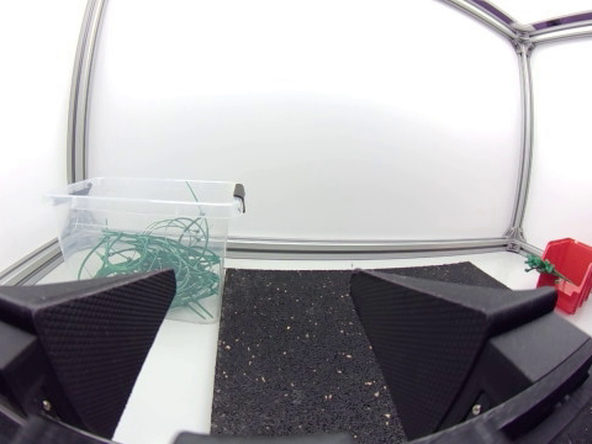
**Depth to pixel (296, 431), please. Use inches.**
about 7.9 in

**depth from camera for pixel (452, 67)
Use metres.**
about 0.615 m

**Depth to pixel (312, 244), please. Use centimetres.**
about 62.8 cm

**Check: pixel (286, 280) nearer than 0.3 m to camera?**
no

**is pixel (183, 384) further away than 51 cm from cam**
no

